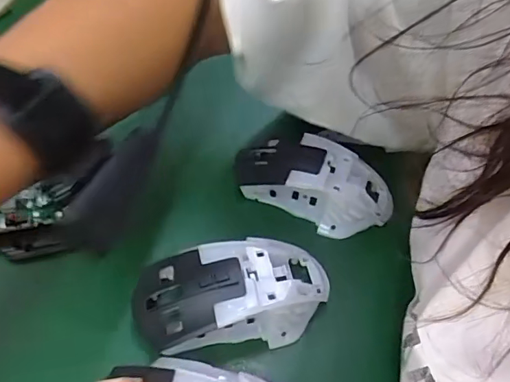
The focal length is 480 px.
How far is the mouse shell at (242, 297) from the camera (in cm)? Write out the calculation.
Edge pixels: (131, 301), (330, 288)
Actual size ≈ 11.7 cm
Size in pixels = sqrt((330 - 131)^2 + (301 - 288)^2) = 199 px
Depth = focal length * actual size / size in pixels = 480 * 11.7 / 199 = 28.2 cm
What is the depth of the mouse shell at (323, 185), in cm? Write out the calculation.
Edge pixels: (242, 148), (388, 221)
Actual size ≈ 11.6 cm
Size in pixels = sqrt((388 - 242)^2 + (221 - 148)^2) = 163 px
Depth = focal length * actual size / size in pixels = 480 * 11.6 / 163 = 34.2 cm
